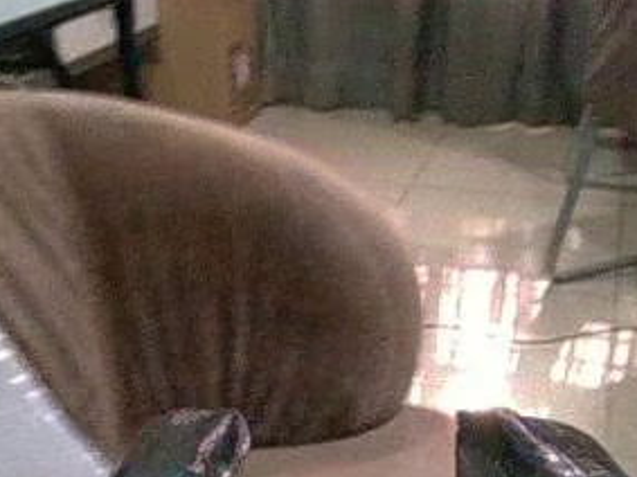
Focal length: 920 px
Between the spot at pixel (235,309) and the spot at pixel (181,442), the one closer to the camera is the spot at pixel (181,442).
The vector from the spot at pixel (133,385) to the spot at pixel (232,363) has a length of 9 centimeters.
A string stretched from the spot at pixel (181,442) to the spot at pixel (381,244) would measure 79 centimeters.
